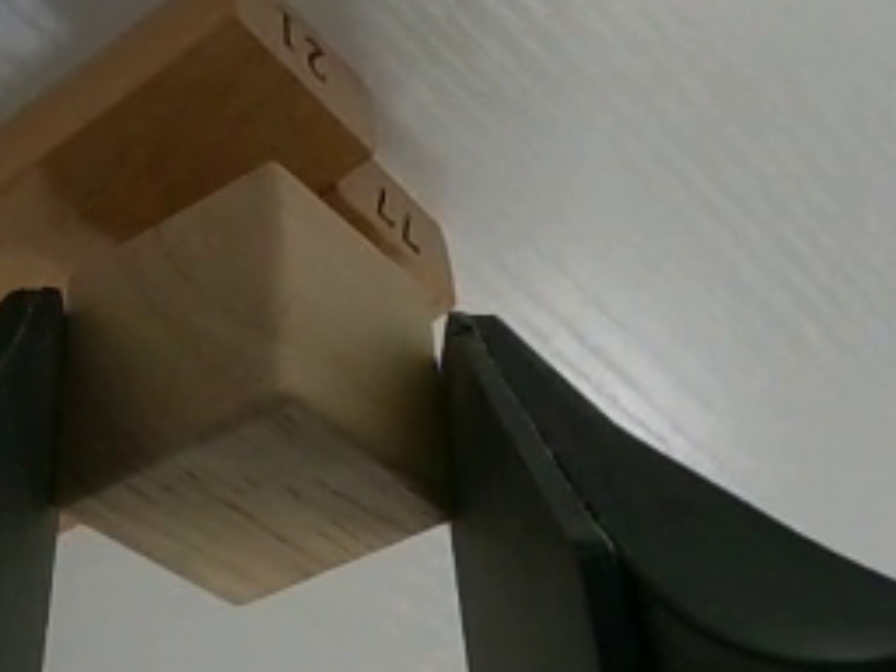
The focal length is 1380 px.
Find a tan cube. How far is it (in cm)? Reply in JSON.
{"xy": [253, 407], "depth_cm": 12.4}
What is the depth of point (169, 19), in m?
0.154
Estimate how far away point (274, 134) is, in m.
0.153
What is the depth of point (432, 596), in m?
0.225
